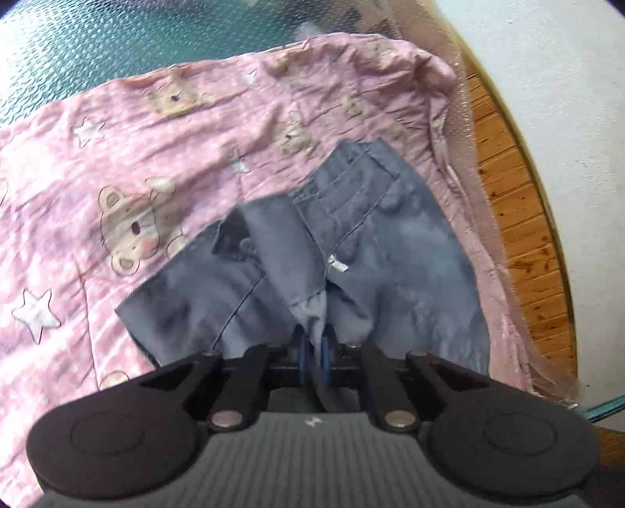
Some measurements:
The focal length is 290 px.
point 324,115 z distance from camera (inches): 13.7
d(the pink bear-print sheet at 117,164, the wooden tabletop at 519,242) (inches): 31.4
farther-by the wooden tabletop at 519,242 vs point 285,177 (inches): 14.2
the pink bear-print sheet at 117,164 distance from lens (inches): 5.7
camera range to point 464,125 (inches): 18.8
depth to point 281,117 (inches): 10.9
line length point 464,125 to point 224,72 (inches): 18.2
